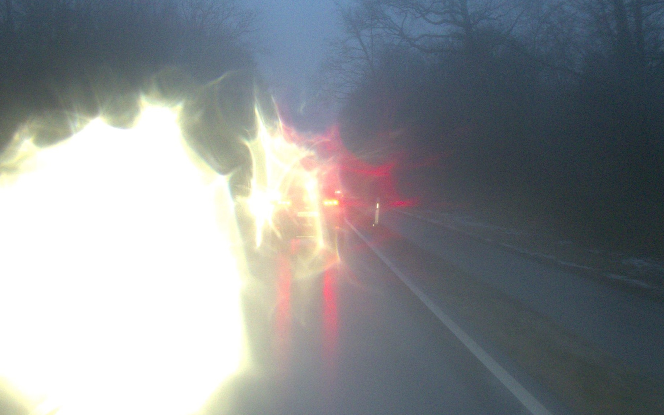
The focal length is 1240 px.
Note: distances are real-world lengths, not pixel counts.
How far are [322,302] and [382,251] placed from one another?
5.95 ft

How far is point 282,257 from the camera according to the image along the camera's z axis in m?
28.7

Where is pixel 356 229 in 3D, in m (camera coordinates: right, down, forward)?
(0.57, 0.51, 28.75)

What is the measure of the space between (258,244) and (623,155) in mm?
15533

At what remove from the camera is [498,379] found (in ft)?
33.7

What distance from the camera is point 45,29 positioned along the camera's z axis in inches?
1895

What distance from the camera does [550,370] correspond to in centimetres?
1075

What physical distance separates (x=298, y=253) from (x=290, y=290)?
0.88 metres

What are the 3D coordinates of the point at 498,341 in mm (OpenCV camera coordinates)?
(1705, 1361, 12719)

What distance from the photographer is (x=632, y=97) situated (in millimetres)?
37802

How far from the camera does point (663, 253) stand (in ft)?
101

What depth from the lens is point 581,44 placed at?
40200 millimetres

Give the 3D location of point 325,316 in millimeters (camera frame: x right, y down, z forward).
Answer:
(-150, 2509, 28729)

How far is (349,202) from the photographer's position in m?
28.7

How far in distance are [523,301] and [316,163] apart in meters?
12.2

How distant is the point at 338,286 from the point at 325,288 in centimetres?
31

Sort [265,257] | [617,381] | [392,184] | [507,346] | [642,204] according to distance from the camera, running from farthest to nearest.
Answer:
[392,184]
[642,204]
[265,257]
[507,346]
[617,381]

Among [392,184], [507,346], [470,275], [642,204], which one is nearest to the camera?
[507,346]

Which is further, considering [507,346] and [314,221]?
[314,221]

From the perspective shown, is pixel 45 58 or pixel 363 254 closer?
pixel 363 254

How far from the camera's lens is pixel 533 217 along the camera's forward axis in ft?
167

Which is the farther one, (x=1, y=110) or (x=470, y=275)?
(x=1, y=110)

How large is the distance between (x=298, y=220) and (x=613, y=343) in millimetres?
16410
